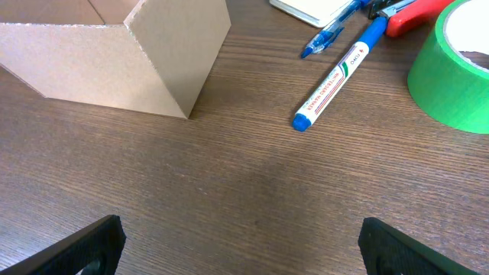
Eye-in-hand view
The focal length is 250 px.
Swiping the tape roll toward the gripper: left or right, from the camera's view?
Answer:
left
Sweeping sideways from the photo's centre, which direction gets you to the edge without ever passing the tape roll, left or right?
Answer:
left
